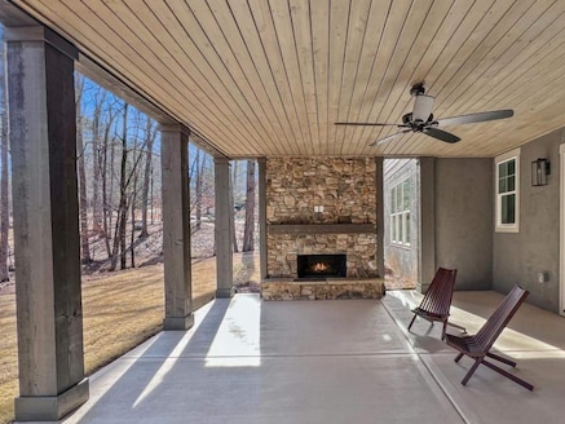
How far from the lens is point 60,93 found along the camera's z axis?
9.67 feet

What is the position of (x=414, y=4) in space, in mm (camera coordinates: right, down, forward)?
(875, -1339, 2329)

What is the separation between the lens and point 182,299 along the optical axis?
16.4 feet

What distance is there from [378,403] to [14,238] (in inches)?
113

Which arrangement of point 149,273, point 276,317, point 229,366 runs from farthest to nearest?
point 149,273, point 276,317, point 229,366

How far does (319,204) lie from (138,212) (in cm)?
740

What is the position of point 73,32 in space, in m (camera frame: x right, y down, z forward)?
(-1.47, -1.27, 2.92)

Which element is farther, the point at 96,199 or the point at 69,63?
the point at 96,199

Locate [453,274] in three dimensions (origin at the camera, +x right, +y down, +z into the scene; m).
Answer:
(2.20, 0.81, 4.26)

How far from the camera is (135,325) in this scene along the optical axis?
5.33m

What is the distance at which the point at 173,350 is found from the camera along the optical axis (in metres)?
4.11

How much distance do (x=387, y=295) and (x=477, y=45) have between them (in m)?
5.10

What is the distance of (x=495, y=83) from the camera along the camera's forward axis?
3.48 metres

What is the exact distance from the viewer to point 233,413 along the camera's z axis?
2.62 metres

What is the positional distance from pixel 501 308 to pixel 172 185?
4.10m

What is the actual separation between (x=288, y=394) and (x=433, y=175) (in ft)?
18.3

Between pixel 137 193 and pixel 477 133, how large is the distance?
9896 mm

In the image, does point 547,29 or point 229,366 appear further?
point 229,366

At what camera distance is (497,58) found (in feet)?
9.80

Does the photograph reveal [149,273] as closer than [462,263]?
No

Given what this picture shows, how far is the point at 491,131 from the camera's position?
513cm

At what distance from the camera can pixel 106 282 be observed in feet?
29.5

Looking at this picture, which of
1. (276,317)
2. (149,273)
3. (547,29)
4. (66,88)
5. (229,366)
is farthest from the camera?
(149,273)
